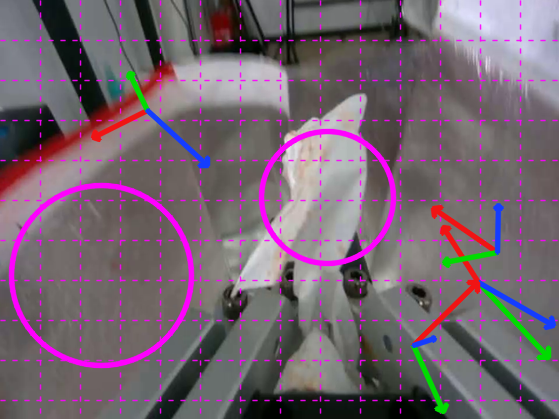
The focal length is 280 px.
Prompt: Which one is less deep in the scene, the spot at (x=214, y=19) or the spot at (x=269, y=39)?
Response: Of the spot at (x=214, y=19) and the spot at (x=269, y=39), nearest the camera position is the spot at (x=214, y=19).

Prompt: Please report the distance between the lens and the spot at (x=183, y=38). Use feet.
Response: Measured from the camera, the spot at (x=183, y=38) is 5.2 feet away.

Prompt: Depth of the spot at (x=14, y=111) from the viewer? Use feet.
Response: The range from the camera to the spot at (x=14, y=111) is 1.9 feet.

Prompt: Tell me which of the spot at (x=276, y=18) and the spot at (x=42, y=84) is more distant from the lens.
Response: Measured from the camera, the farther of the spot at (x=276, y=18) and the spot at (x=42, y=84) is the spot at (x=276, y=18).

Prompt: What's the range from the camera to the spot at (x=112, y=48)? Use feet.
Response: The spot at (x=112, y=48) appears at a camera distance of 3.3 feet.

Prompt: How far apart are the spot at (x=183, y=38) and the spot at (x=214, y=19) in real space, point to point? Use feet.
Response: The vector from the spot at (x=183, y=38) to the spot at (x=214, y=19) has a length of 3.0 feet.

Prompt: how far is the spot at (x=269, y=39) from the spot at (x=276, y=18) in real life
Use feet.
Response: The estimated distance from the spot at (x=269, y=39) to the spot at (x=276, y=18) is 0.5 feet.

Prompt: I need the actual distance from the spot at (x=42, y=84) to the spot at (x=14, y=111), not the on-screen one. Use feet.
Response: The distance separating the spot at (x=42, y=84) and the spot at (x=14, y=111) is roughly 0.4 feet.

